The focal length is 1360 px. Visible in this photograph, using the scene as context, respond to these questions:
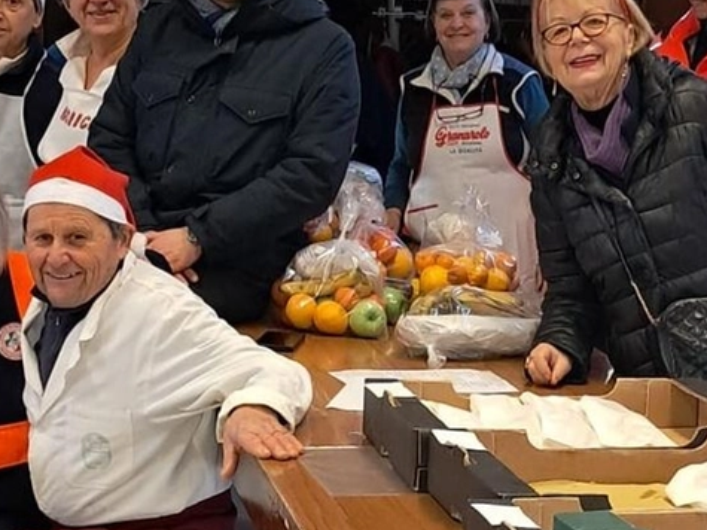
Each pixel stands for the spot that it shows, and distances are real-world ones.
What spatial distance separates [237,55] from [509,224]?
4.78 feet

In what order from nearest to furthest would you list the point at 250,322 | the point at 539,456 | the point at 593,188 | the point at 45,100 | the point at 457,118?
the point at 539,456 → the point at 593,188 → the point at 250,322 → the point at 45,100 → the point at 457,118

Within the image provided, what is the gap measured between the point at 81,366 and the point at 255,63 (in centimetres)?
74

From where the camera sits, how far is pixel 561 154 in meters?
2.32

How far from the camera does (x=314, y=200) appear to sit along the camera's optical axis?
2.65 m

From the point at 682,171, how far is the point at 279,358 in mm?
729

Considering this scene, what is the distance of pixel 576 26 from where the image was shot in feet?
7.13

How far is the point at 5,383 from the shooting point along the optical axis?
253 centimetres

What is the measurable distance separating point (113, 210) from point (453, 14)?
6.46 feet

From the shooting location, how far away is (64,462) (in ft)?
7.59

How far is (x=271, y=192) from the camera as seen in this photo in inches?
102

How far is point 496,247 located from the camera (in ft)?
9.88

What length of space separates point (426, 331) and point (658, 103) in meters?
0.57

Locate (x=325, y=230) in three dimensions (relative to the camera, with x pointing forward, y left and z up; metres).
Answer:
(2.94, 0.06, 0.08)

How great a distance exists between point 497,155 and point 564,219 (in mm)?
1673

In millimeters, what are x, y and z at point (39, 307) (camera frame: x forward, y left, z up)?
(2345, 533, -70)

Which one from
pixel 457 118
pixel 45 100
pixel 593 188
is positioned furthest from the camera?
pixel 457 118

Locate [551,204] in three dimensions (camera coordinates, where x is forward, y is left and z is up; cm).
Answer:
(237, -35, 11)

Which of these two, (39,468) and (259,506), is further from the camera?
(39,468)

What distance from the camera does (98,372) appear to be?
227cm

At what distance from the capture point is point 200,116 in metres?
2.68

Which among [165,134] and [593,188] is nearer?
[593,188]

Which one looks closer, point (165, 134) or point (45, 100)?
point (165, 134)
